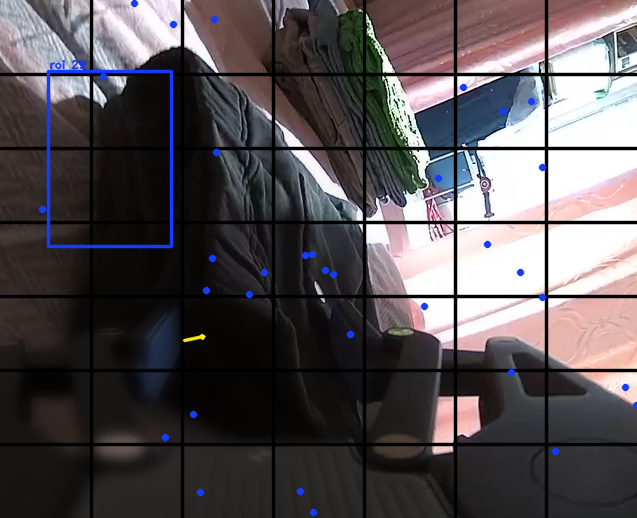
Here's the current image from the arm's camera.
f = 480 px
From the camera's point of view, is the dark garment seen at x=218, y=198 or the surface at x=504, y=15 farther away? I'd go with the surface at x=504, y=15.
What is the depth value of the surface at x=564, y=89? Estimated at 219 cm.
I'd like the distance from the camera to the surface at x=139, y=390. Approximately 9 cm.
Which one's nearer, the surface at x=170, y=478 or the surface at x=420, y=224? Pretty sure it's the surface at x=170, y=478.
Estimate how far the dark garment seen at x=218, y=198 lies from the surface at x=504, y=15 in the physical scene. 187 cm or so.
